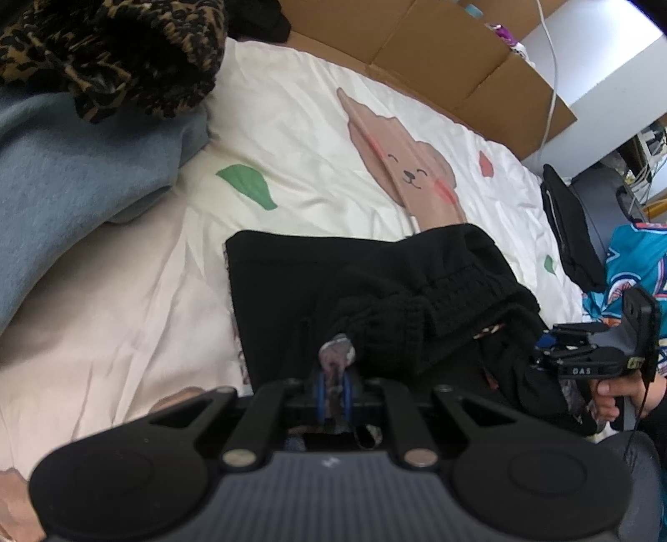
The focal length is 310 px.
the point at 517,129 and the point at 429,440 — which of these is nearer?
the point at 429,440

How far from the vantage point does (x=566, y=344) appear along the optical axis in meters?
0.307

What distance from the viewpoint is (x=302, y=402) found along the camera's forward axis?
91 mm

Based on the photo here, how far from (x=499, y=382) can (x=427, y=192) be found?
0.765 feet

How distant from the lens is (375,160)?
12.76 inches

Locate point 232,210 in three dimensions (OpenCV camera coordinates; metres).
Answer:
(-0.075, -0.063, 0.220)

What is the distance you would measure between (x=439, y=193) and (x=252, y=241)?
25.9 cm

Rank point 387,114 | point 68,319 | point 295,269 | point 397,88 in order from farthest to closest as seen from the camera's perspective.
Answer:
point 397,88, point 387,114, point 295,269, point 68,319

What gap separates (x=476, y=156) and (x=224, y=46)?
47.1cm

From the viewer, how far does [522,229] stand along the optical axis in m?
0.453

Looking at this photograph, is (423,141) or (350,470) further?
(423,141)

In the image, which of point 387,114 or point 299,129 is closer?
point 299,129

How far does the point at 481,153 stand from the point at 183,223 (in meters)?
0.542

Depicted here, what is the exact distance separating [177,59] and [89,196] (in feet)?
0.311

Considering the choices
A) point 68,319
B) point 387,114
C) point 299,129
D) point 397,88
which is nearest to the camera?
point 68,319

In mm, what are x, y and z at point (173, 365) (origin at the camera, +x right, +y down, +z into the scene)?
(-92, 42, 159)

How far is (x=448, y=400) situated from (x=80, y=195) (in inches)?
7.31

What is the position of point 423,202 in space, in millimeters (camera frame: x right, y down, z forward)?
(108, -105, 337)

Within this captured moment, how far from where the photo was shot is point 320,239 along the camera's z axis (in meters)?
0.243

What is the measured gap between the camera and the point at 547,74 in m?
0.489

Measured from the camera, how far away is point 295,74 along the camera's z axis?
0.320m

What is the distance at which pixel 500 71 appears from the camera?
431 millimetres

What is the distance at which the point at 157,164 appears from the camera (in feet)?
0.519
